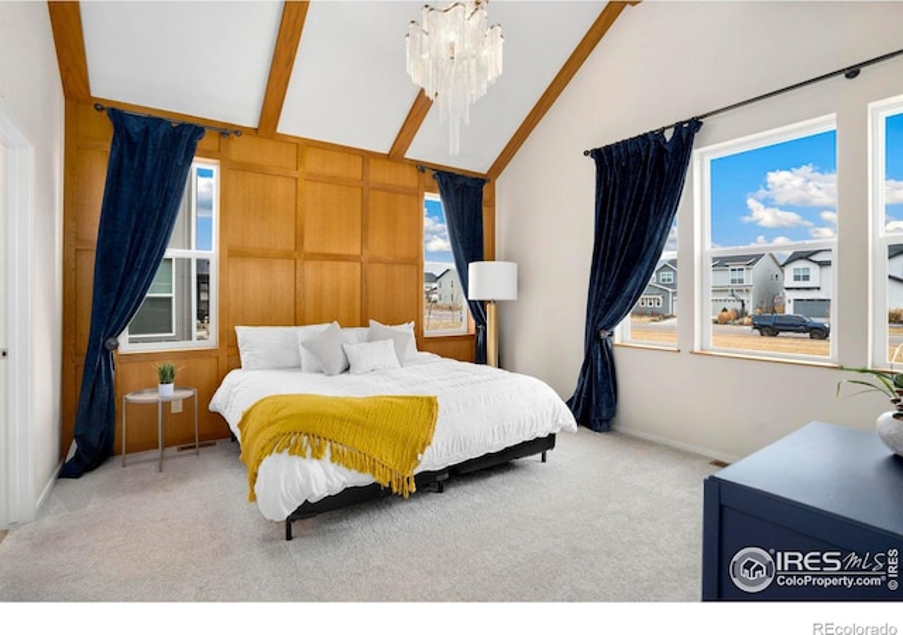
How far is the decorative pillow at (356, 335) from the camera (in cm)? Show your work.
Endpoints: (342, 334), (368, 334)
Real span ≈ 23.0 cm
Apparent span = 368 - 342 = 26 px
Focal length ≈ 460 px
Depth = focal length · real span / apparent span = 460 · 23.0 / 26 = 406.9 cm
